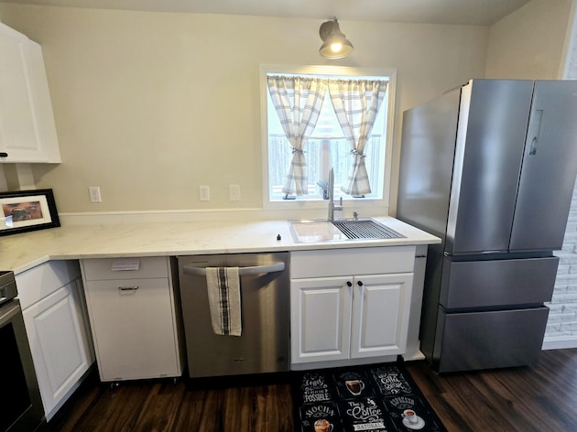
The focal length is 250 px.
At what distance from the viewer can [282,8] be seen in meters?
1.70

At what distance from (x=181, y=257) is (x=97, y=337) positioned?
0.72 m

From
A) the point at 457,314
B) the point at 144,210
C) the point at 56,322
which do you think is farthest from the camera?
the point at 144,210

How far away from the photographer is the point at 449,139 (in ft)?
4.86

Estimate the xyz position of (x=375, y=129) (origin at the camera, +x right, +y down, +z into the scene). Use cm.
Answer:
(72, -72, 210)

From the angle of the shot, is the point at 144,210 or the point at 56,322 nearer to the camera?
the point at 56,322

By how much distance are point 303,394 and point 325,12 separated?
2498 mm

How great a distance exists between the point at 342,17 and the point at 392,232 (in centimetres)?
158

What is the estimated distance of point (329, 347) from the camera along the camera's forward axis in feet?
5.30

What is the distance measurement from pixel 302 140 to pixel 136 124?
1226 millimetres

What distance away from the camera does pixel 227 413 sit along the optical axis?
1.42 meters

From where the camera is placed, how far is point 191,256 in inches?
55.2

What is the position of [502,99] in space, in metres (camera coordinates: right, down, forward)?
(1.13, -0.61, 1.34)

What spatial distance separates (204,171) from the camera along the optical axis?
1.96 meters

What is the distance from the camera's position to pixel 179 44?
70.0 inches

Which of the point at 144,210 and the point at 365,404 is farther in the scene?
the point at 144,210

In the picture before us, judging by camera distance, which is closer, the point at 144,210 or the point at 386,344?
the point at 386,344

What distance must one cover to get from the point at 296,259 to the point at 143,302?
36.0 inches

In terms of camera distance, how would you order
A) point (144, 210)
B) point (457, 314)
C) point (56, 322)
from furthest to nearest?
point (144, 210) > point (457, 314) > point (56, 322)

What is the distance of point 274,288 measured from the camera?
1.49 meters

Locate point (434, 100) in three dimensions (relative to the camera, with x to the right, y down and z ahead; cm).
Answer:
(93, -73, 161)

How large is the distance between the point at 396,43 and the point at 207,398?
277 centimetres

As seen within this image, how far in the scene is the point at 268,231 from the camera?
5.70 ft
